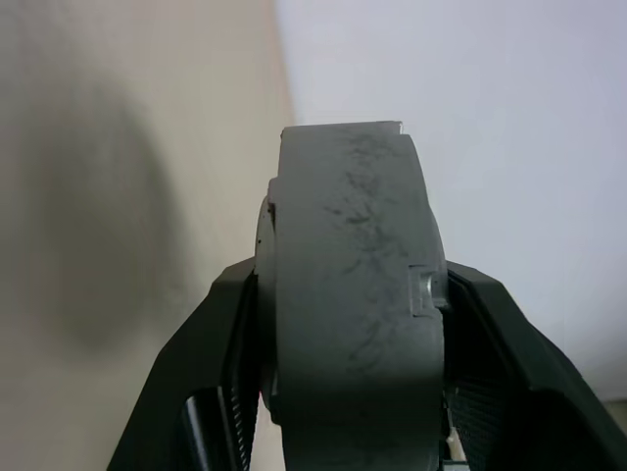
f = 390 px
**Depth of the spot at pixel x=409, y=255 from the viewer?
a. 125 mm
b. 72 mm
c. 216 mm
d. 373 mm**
b

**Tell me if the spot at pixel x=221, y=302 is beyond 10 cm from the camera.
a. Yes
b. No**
b

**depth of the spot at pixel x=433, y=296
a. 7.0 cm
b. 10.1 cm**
a

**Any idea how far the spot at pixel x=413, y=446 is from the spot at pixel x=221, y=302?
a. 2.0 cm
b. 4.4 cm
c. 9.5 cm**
b

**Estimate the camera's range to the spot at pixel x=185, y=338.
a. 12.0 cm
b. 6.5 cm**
b

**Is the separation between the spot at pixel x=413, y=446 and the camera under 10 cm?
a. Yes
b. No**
a

